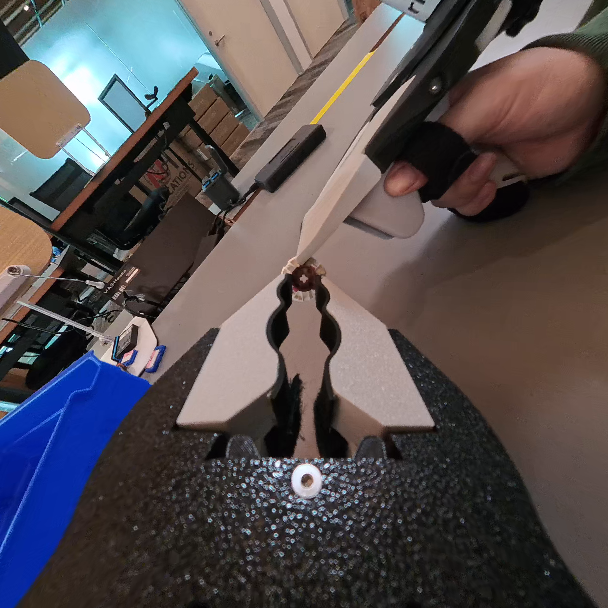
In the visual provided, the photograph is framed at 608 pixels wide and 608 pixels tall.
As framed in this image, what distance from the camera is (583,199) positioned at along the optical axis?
152 mm

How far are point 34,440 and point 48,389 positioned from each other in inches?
4.09

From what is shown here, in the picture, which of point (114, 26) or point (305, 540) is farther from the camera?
point (114, 26)

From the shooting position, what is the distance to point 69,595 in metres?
0.037

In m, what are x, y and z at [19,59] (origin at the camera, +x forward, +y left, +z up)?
(0.999, 1.116, 0.959)

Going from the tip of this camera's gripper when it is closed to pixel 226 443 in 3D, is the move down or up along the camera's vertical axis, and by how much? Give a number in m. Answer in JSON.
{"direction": "down", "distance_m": 0.049}

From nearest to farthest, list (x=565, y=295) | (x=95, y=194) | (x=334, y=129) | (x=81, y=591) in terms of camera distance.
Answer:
(x=81, y=591) < (x=565, y=295) < (x=334, y=129) < (x=95, y=194)

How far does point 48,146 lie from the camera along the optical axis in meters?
1.094

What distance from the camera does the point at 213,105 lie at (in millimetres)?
3323

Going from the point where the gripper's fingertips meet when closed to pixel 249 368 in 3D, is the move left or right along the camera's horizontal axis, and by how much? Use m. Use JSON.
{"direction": "left", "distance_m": 0.017}

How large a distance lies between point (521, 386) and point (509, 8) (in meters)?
0.174

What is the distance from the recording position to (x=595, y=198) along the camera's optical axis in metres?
0.148

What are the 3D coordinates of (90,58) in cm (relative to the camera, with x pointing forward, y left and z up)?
(258.0, 216.4, 248.4)

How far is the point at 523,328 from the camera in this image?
0.136m

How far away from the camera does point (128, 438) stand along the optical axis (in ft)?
0.198

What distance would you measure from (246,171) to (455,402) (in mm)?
603

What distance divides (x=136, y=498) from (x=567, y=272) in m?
0.204

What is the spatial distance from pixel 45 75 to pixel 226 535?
69.91 inches

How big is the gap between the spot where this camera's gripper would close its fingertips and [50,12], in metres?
4.225

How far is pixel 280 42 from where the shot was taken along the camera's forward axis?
3.483 meters

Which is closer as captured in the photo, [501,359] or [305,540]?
[305,540]

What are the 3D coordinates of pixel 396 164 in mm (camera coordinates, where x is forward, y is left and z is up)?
(132, -48, 72)

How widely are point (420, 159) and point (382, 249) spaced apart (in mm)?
100

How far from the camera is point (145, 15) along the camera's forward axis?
8.907 feet

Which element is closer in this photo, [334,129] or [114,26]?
[334,129]

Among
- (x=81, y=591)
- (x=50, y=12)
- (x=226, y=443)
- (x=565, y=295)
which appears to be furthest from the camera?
(x=50, y=12)

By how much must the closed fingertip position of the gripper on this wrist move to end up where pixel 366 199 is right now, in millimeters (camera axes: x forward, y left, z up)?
(-15, -33, 41)
